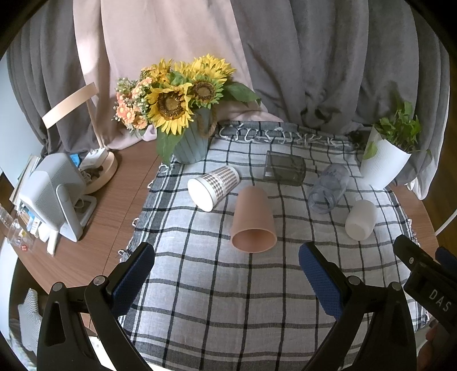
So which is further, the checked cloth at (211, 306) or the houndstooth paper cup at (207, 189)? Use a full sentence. Out of the checked cloth at (211, 306) and the houndstooth paper cup at (207, 189), the one further from the camera is the houndstooth paper cup.
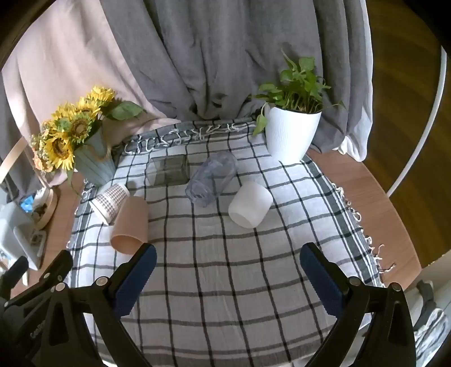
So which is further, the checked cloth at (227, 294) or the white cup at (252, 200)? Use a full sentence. Out of the checked cloth at (227, 294) and the white cup at (252, 200), the one further from the camera is the white cup.
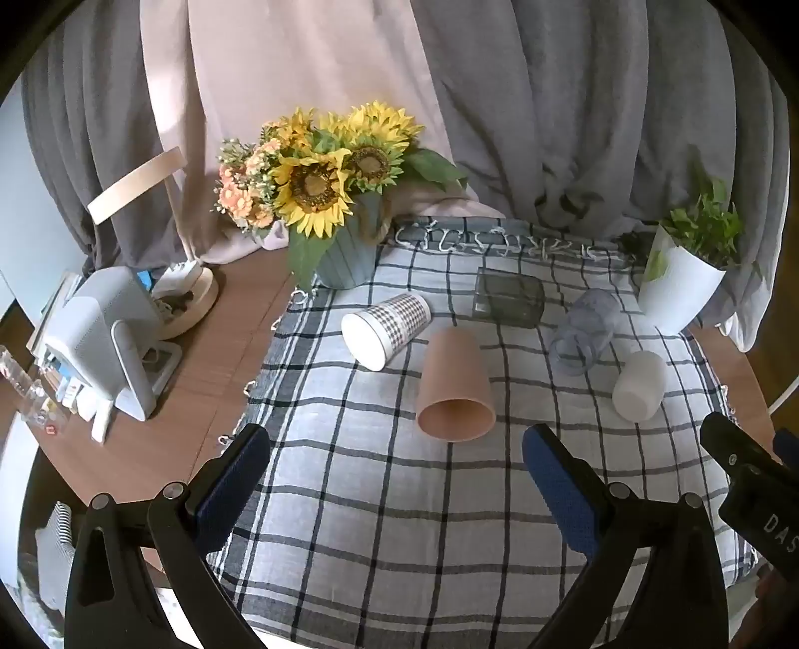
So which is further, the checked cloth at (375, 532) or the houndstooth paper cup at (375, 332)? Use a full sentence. Out of the checked cloth at (375, 532) and the houndstooth paper cup at (375, 332), the one further from the camera is the houndstooth paper cup.
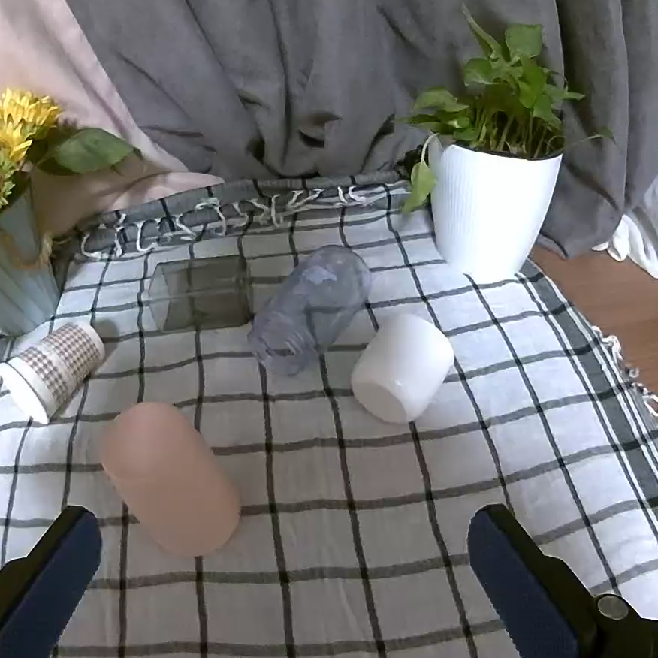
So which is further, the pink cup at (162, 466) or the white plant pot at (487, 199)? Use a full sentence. Out of the pink cup at (162, 466) and the white plant pot at (487, 199), the one further from the camera is the white plant pot.
